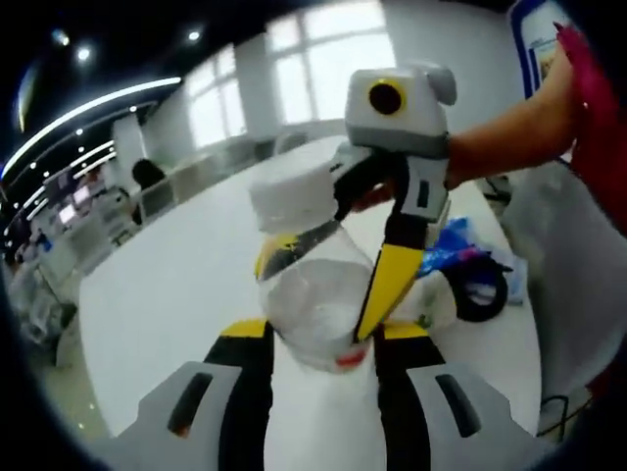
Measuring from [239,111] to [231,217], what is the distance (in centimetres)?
311.9

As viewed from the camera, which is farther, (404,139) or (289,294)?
(404,139)

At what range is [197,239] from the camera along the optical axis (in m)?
0.489

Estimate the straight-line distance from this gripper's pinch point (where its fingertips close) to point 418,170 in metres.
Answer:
0.115

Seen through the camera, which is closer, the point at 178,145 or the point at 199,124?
the point at 199,124

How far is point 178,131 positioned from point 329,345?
5.197 metres

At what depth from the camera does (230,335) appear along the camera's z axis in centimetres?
8.3

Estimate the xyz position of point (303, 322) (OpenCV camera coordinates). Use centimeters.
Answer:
(-0.8, 4.0, 8.5)

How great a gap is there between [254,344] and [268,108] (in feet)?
10.626

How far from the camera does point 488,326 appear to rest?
0.180 m

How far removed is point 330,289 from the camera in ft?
0.279

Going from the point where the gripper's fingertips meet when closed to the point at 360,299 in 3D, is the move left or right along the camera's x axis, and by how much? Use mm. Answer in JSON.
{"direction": "right", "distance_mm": 20}

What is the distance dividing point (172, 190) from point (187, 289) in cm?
173.1

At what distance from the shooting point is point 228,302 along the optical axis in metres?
0.291

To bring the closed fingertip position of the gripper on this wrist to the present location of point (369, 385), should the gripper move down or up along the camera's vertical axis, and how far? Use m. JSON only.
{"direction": "down", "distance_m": 0.107}

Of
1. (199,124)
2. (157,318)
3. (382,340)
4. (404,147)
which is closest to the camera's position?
(382,340)

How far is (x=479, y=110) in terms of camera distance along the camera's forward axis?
153.7cm

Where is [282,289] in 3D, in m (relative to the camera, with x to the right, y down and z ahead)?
(-0.016, 0.025, 0.084)

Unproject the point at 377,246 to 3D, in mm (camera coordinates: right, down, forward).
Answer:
(101, 29, 364)

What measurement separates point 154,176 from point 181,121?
313.6 centimetres

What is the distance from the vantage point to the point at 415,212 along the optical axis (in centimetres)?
11.0

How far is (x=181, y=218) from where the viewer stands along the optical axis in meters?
0.658

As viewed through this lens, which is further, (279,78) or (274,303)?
(279,78)

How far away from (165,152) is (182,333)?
5.816 meters

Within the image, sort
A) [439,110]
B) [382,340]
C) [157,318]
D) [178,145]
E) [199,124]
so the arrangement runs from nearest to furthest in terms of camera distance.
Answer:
[382,340], [439,110], [157,318], [199,124], [178,145]

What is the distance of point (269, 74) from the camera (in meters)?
2.314

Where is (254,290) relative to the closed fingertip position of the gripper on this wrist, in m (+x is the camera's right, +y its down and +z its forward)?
(-0.105, 0.045, 0.185)
